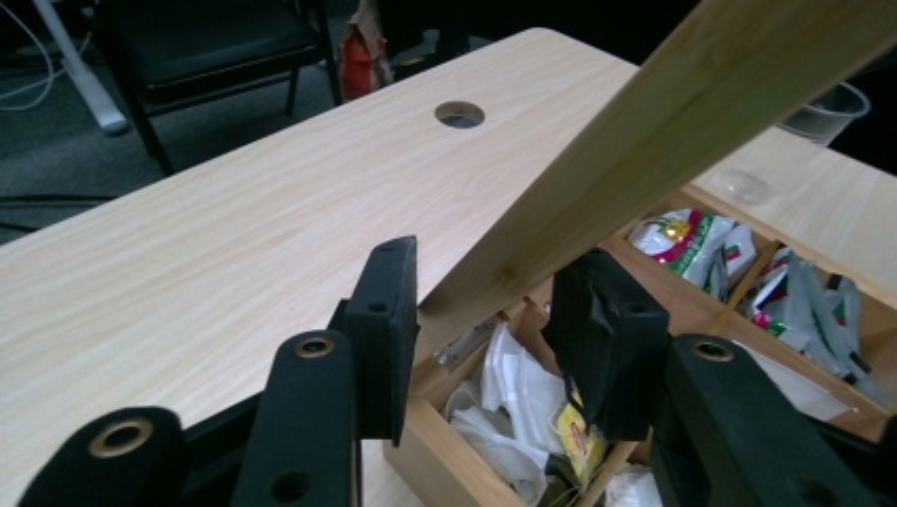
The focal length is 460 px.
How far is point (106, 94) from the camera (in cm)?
143.9
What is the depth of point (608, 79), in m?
0.526
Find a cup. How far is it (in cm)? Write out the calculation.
Pixel: (819, 121)
Edges: (801, 136), (857, 90)
Size in pixels = sqrt((857 - 801)**2 + (136 - 90)**2) = 72 px
Physical size ~ 5.3 cm
Depth = focal length * physical size / size in pixels = 460 * 5.3 / 72 = 33.9 cm
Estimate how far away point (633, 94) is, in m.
0.054
